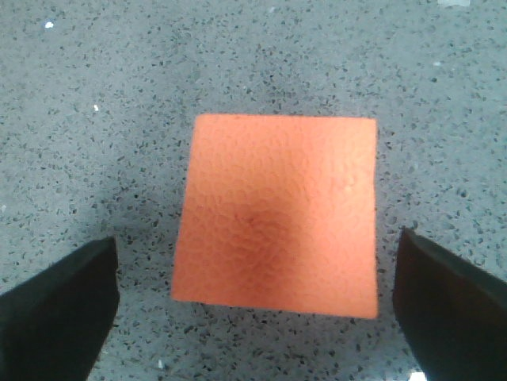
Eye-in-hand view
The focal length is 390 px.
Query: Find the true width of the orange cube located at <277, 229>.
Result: 5.7 cm
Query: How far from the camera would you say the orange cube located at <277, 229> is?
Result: 11.5 cm
